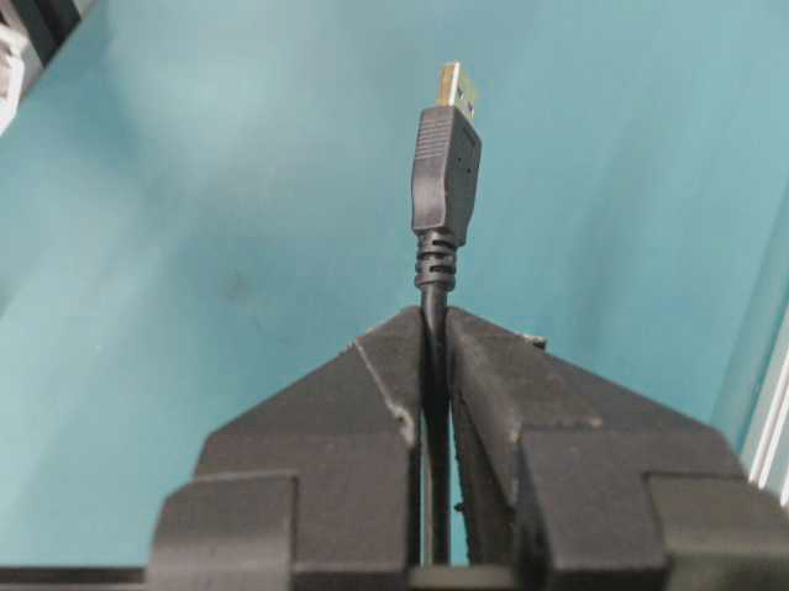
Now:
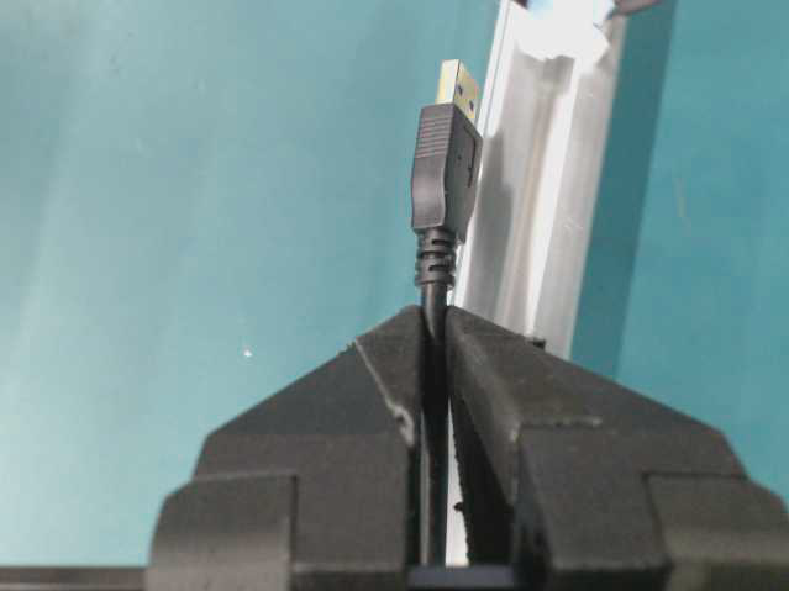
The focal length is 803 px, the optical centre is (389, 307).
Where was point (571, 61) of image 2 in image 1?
out of view
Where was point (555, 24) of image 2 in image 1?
out of view
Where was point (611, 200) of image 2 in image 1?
out of view
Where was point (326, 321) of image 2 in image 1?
out of view
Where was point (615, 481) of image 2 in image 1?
on the gripper
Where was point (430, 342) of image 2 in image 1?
moved
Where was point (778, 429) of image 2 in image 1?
out of view
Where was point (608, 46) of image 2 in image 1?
out of view
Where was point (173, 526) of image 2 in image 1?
on the gripper
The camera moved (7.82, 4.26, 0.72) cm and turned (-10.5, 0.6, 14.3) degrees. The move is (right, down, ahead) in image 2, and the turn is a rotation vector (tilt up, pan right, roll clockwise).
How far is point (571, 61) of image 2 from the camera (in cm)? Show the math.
In image 1: out of view, so can't triangulate
Depth by eye ≈ 19.3 cm
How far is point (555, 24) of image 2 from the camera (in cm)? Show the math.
In image 1: out of view, so can't triangulate
Depth by eye ≈ 18.7 cm
